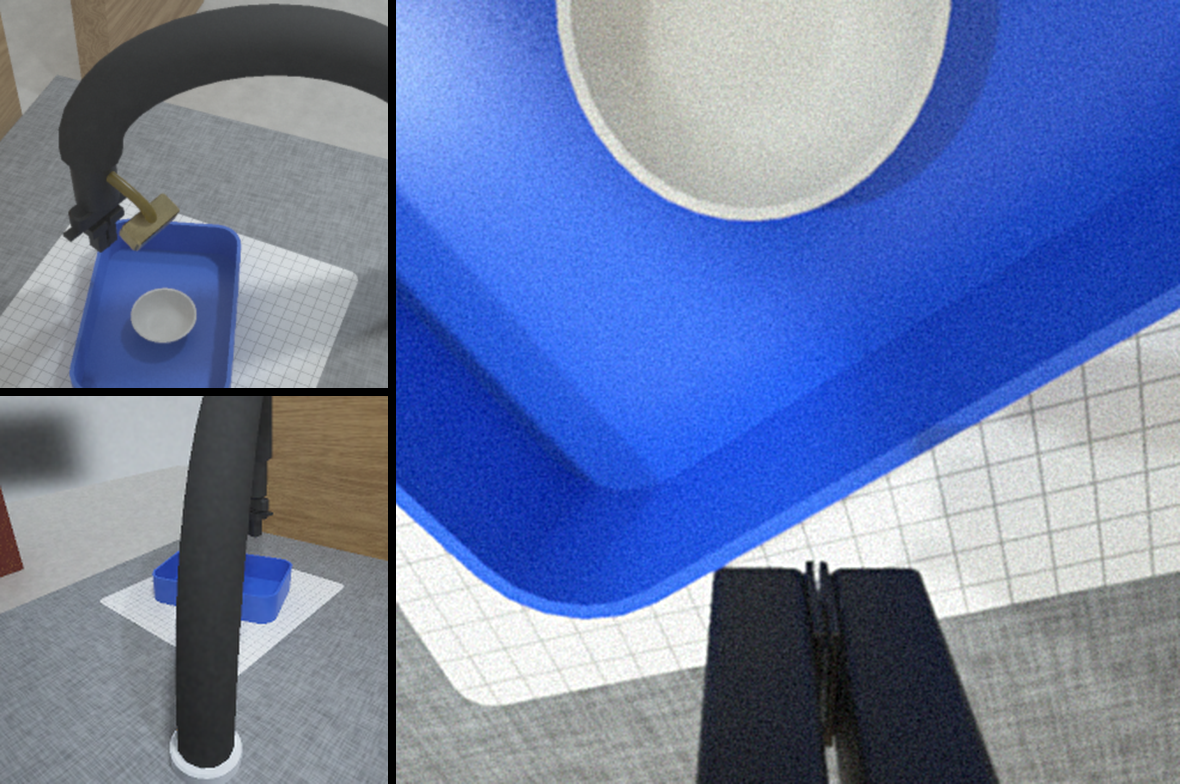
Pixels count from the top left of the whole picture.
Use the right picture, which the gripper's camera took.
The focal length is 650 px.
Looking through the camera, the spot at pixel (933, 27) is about 147 mm away.
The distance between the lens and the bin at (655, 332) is 202 mm.
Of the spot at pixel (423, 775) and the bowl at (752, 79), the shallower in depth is the bowl at (752, 79).
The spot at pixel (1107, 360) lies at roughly 214 mm from the camera.
